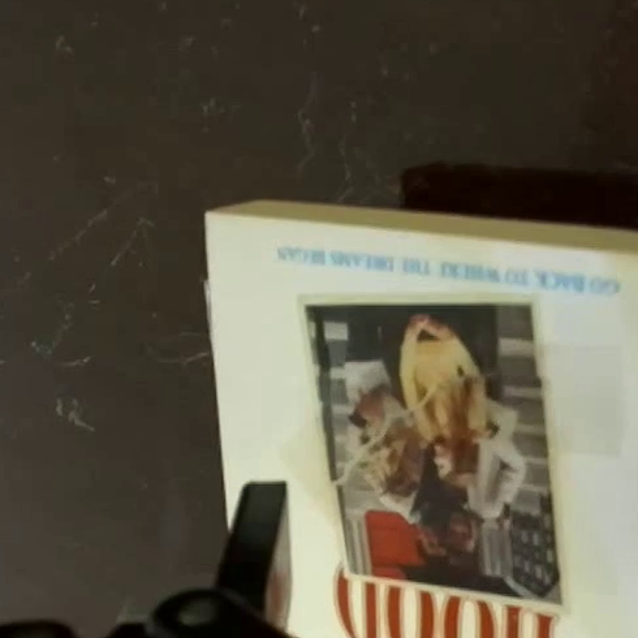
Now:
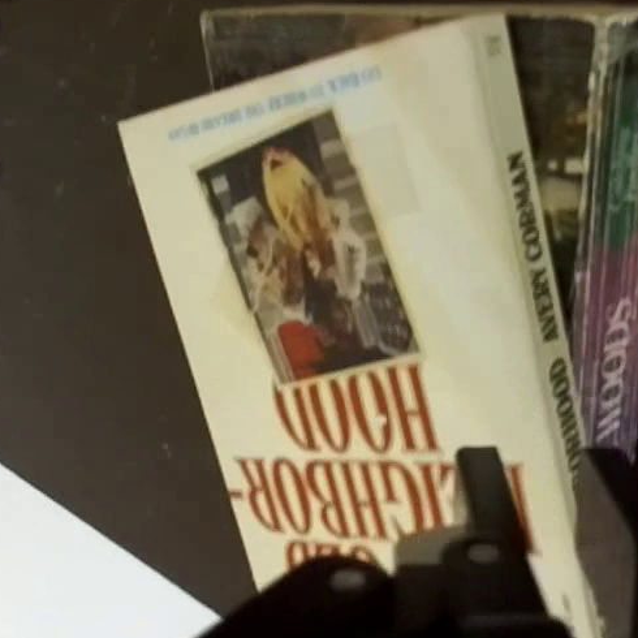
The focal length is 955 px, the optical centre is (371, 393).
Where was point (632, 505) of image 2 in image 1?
on the gripper
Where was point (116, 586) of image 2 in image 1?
out of view
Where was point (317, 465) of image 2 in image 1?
out of view
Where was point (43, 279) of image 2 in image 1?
out of view
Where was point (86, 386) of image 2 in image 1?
out of view
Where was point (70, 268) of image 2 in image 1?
out of view
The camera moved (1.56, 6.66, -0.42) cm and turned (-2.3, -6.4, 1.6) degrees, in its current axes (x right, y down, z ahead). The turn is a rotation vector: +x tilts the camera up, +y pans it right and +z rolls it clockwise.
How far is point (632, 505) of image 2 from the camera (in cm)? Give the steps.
Same point in image 1: it moves with the camera, so can't triangulate
Estimated depth ~ 14.4 cm
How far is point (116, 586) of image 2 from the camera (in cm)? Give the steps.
Same point in image 1: out of view, so can't triangulate
Estimated depth ~ 106.9 cm
